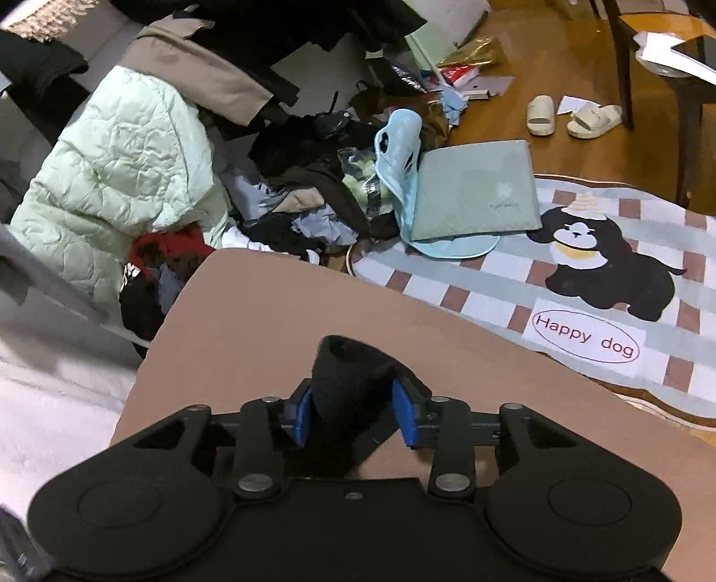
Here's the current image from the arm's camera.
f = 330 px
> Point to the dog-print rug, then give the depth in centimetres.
<581, 277>, 65.3cm
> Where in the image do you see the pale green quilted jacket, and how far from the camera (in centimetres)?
<121, 179>, 59.6cm
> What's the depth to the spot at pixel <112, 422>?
approx. 60.0cm
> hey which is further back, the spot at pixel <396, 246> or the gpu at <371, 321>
I can't spot any gpu.
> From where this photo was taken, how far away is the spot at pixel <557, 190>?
approx. 78.6cm
